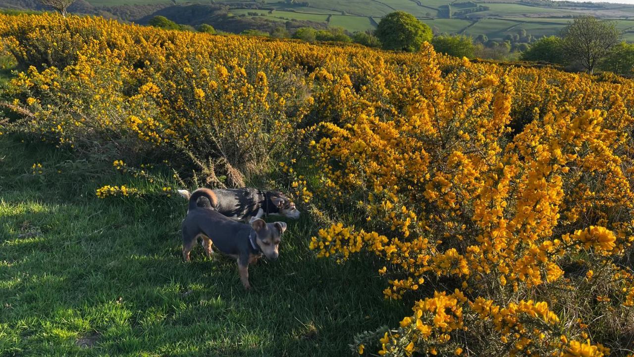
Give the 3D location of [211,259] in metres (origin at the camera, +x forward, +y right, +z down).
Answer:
(3.46, -1.14, 0.88)

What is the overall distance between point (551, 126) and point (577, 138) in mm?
1546

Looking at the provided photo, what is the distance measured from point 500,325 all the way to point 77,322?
3.05m

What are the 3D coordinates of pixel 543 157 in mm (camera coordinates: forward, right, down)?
(1833, 1304, -121)

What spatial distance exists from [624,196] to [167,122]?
6.04 m

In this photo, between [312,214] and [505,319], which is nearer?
[505,319]

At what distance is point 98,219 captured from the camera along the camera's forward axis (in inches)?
157

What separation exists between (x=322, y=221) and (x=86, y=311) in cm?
222

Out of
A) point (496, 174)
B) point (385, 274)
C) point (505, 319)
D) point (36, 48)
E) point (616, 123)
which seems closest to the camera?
point (505, 319)

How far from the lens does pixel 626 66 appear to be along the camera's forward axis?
2419 cm

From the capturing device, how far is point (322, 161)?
14.5 feet

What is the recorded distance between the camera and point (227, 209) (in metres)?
3.99

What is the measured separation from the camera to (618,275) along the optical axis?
92.4 inches

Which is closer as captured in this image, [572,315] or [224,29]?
[572,315]

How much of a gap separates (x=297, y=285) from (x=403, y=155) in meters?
1.65

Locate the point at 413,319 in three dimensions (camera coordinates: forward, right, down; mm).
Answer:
(1776, 538, 785)

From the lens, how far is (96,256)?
335 cm

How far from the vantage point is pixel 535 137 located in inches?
108

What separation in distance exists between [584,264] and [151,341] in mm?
3830

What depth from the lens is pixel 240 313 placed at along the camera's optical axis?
9.11ft

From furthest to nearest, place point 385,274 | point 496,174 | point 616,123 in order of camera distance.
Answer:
point 616,123 → point 385,274 → point 496,174

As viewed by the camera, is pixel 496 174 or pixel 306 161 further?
pixel 306 161

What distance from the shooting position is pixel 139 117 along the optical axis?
5367 mm
